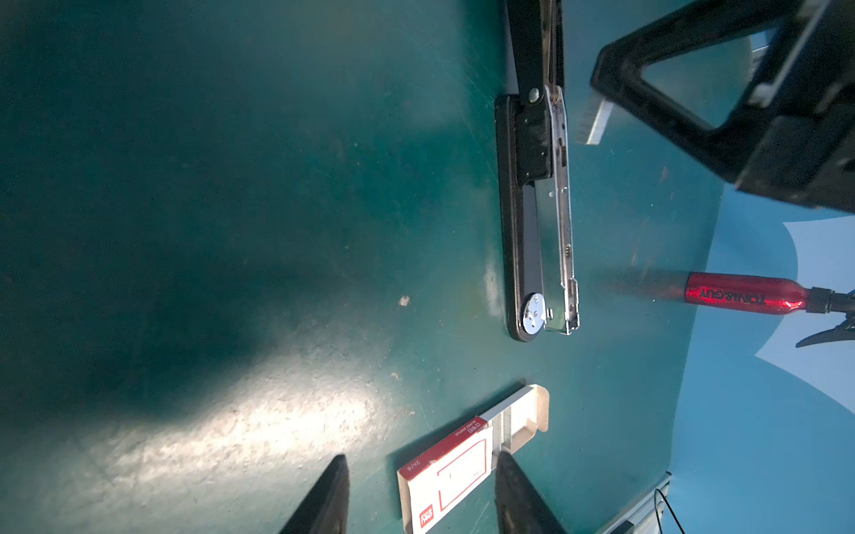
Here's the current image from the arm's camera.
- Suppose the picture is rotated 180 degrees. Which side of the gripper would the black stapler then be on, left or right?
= left
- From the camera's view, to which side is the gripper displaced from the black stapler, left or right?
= left
